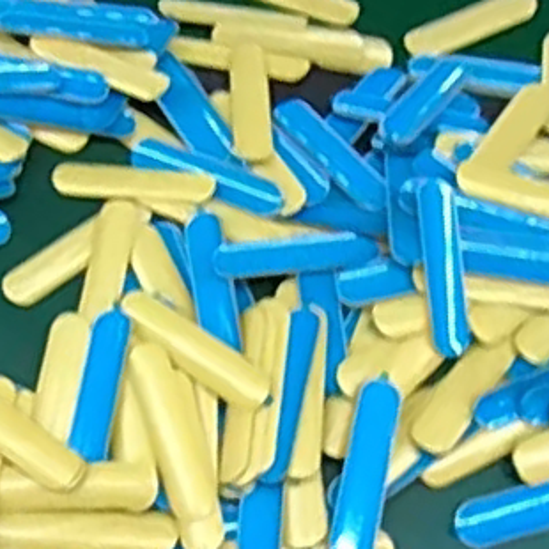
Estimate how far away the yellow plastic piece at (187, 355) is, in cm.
35.3
